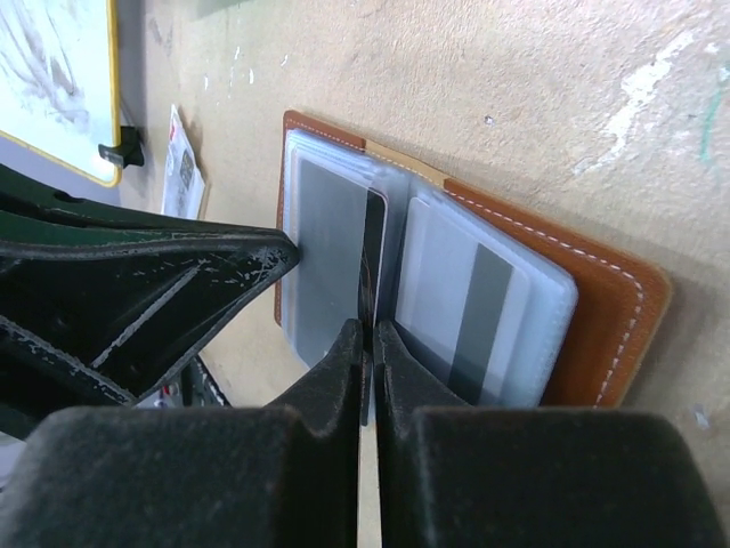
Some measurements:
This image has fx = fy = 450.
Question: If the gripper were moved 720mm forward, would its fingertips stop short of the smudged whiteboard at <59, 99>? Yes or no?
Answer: No

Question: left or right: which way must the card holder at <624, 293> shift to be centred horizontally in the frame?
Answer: Left

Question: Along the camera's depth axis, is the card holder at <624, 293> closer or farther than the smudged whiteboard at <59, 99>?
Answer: Closer

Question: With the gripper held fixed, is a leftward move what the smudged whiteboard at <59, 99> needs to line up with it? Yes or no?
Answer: No

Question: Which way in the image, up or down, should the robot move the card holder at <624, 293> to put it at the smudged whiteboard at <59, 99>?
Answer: Up

